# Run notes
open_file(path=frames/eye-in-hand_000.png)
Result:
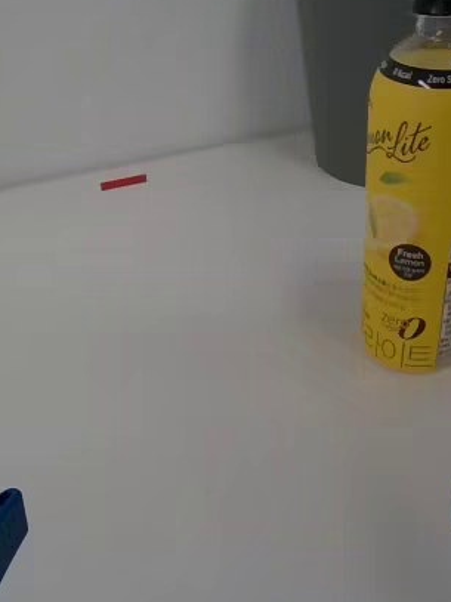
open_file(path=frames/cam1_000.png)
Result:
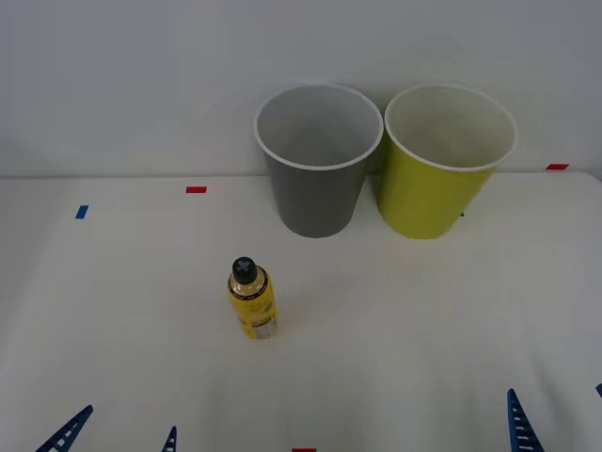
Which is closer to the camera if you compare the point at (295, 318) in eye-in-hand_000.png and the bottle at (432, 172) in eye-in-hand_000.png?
The bottle at (432, 172) in eye-in-hand_000.png
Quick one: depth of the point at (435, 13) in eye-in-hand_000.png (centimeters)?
23.2 cm
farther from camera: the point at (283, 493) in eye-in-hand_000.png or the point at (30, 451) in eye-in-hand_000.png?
The point at (30, 451) in eye-in-hand_000.png
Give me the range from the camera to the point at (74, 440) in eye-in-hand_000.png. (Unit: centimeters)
32.3 cm
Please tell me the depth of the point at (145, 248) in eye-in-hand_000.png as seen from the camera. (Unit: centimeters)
49.0 cm
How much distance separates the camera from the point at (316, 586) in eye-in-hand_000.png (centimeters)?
23.4 cm
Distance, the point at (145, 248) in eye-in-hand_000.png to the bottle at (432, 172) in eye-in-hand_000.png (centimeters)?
28.3 cm
